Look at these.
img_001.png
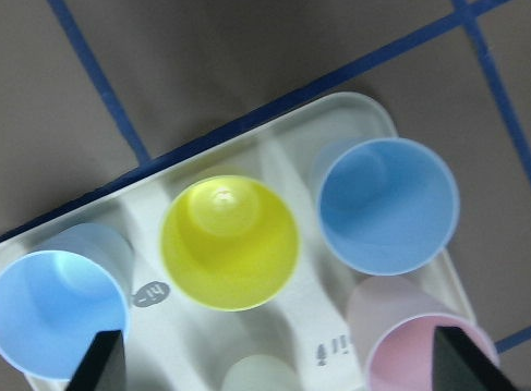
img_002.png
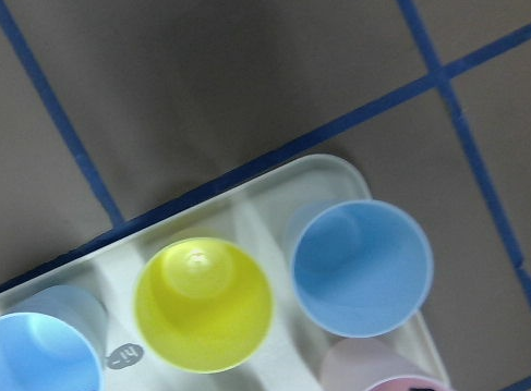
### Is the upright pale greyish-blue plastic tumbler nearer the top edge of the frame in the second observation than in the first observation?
no

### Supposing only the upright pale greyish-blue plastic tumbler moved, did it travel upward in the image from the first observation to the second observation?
no

